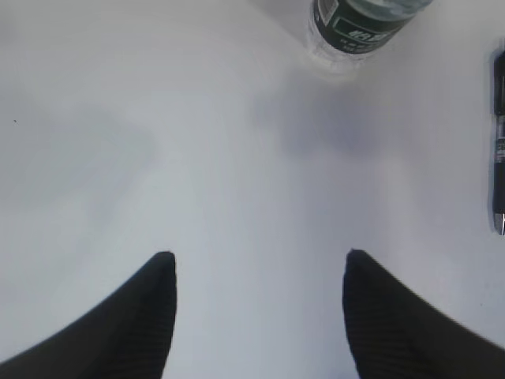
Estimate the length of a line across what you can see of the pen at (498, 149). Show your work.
True size ≈ 12.7 cm
Opposite edges: (498, 56), (498, 232)
Apparent size = 232 - 56 = 176 px
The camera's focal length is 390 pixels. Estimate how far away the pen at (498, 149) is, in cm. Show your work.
Depth = focal length * true size / apparent size = 390 * 12.7 / 176 = 28.1 cm
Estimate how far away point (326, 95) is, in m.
0.277
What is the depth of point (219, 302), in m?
0.271
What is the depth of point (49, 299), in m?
0.265
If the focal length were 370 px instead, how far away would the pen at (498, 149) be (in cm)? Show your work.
Depth = focal length * true size / apparent size = 370 * 12.7 / 176 = 26.7 cm
